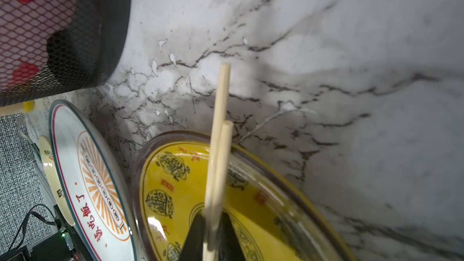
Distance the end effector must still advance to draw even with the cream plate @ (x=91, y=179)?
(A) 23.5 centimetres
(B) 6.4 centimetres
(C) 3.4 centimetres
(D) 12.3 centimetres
D
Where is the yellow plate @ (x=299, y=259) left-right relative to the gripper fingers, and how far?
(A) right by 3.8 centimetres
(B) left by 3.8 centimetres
A
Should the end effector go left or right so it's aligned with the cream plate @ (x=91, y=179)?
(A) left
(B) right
A
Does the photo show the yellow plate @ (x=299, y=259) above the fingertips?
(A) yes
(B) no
B
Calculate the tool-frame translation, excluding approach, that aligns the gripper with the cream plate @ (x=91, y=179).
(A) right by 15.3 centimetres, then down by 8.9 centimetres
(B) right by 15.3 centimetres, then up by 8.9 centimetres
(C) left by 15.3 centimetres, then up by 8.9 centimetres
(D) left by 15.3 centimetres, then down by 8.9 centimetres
D
